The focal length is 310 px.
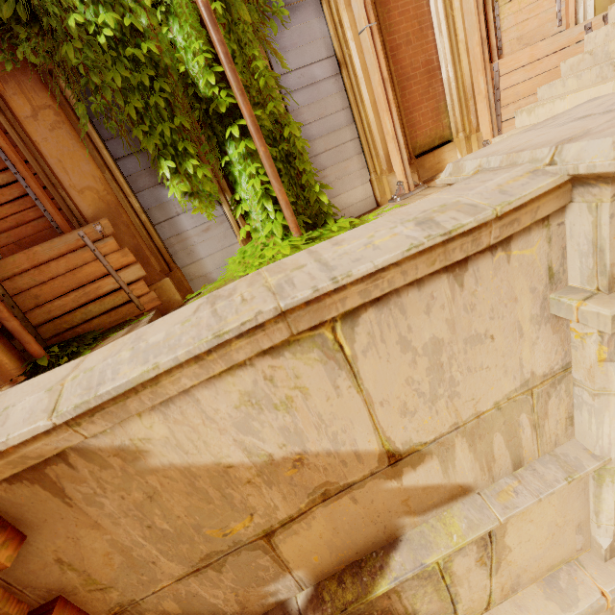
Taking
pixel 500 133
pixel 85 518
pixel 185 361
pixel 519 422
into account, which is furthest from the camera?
pixel 500 133

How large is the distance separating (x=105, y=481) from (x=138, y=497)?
0.30 feet

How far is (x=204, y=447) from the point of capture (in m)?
0.77

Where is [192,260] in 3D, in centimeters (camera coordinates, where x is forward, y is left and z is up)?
(564, 211, 85)

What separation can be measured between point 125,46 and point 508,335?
18.7 feet

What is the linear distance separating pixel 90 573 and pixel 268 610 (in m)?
0.59

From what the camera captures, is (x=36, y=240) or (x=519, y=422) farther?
(x=36, y=240)

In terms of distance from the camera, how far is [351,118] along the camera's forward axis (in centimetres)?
582

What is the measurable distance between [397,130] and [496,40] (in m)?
2.74

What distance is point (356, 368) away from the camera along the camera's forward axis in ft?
2.63

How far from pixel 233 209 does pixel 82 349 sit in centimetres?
327

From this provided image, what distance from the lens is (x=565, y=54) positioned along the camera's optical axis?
557cm

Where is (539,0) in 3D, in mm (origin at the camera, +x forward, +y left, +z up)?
(5504, -4154, 5495)

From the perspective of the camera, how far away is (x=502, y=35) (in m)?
5.87

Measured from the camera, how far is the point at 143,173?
503 centimetres

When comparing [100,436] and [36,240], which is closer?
[100,436]

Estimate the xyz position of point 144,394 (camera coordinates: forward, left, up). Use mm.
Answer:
(662, 350, -187)

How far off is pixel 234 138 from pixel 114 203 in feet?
6.99

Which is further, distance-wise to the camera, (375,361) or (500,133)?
(500,133)

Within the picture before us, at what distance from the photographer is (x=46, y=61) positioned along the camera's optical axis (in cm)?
404

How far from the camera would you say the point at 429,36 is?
605cm

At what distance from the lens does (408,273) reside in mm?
709

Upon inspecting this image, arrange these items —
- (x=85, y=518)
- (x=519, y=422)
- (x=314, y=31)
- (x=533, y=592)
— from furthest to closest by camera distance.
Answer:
(x=314, y=31) > (x=533, y=592) > (x=519, y=422) > (x=85, y=518)
